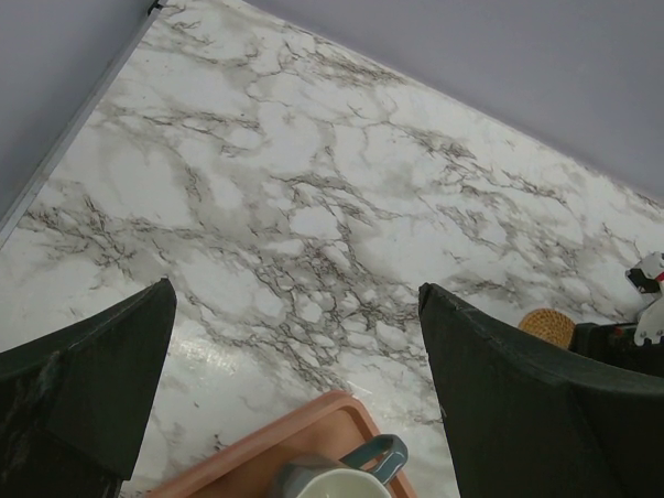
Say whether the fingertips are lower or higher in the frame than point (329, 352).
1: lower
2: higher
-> 2
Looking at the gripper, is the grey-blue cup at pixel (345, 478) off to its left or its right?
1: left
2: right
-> 2
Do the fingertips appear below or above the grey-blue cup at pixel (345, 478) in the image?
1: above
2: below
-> 1
